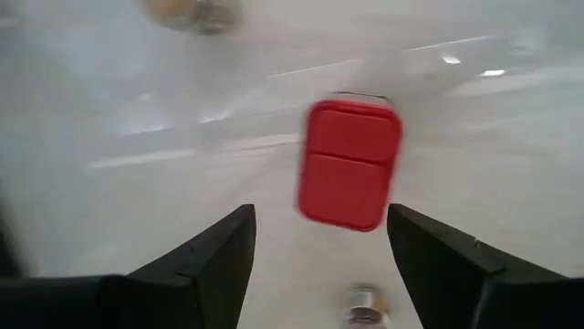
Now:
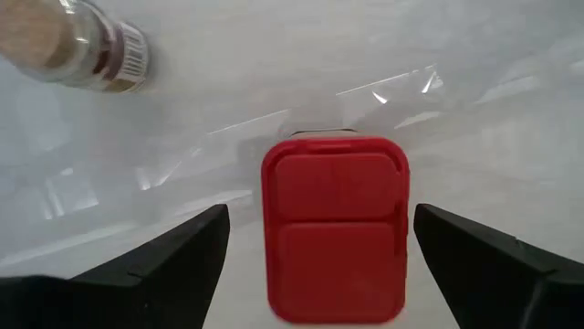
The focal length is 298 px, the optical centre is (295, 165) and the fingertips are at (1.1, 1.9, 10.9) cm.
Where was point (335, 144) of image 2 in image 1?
[356, 108]
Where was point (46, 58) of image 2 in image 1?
[167, 8]
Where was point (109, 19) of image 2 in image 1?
out of view
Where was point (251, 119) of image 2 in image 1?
[304, 70]
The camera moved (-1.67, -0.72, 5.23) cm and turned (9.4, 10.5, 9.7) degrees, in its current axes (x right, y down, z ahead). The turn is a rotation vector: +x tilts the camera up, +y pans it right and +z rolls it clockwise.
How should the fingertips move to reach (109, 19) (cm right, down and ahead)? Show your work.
Match in image 1: out of view, so can't triangulate
Depth by eye: about 14.3 cm
Right of the camera: about -9.1 cm
Down from the camera: about -7.1 cm
Offset = (right, down, depth) - fingertips = (-9.1, -7.1, 14.3) - (1.1, 1.9, 10.9) = (-10.2, -9.0, 3.4) cm
Between the fingers? no
